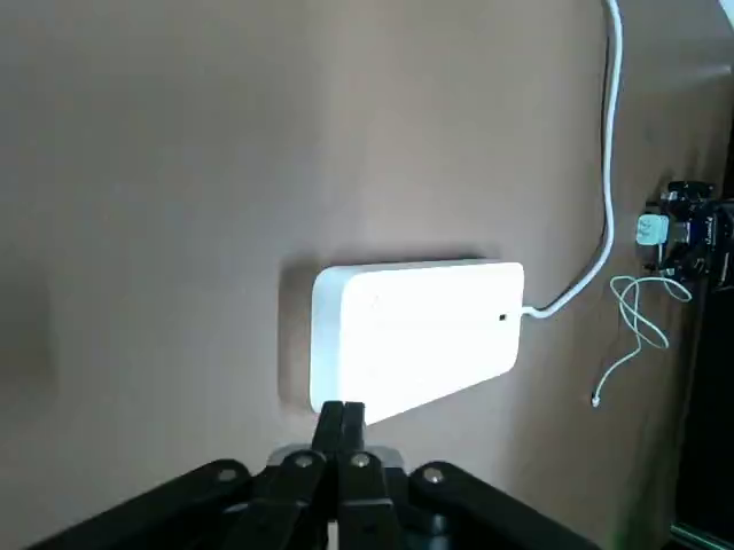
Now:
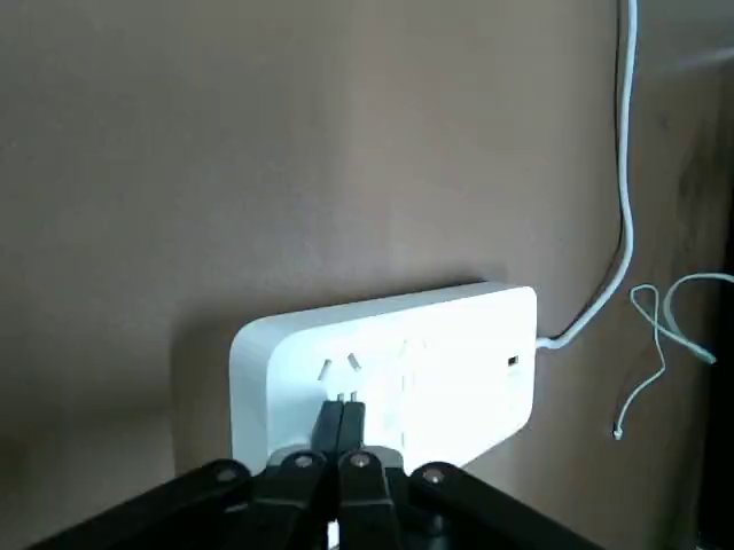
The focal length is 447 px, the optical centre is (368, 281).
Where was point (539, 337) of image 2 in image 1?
[525, 305]
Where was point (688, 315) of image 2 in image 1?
[669, 307]
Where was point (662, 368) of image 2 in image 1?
[637, 349]
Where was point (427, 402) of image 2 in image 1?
[439, 336]
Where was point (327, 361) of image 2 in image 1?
[377, 297]
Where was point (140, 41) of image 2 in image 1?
[275, 86]
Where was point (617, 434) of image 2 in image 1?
[595, 402]
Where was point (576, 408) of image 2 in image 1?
[557, 372]
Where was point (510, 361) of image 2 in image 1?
[501, 317]
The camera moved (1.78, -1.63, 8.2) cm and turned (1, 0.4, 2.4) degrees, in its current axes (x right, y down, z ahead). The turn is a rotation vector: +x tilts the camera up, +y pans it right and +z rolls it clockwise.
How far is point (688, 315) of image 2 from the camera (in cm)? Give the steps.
Match in image 1: (669, 307)
Lens distortion: small
With the camera's turn undone = (669, 307) rotated by (-1, -0.4, -2.4) degrees = (666, 302)
Shift in x = 666 − 688 = -22 px
Pixels from centre = 666 − 368 = 298 px
Depth = (focal length × move right − pixels from centre × move ahead) / shift = (447 × 1.78 − 298 × 8.2) / (-22) = (795.66 − 2443.6) / (-22) = -1647.94 / (-22) = 74.9 cm
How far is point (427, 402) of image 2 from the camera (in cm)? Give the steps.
Match in image 1: (439, 336)
Lens distortion: small
With the camera's turn undone = (439, 336) rotated by (-1, -0.4, -2.4) degrees = (438, 341)
Shift in y = 341 − 402 = -61 px
Pixels from centre = 341 − 281 = 60 px
Depth = (focal length × move down − pixels from centre × move ahead) / shift = (447 × (-1.63) − 60 × 8.2) / (-61) = (-728.61 − 492) / (-61) = -1220.61 / (-61) = 20.0 cm
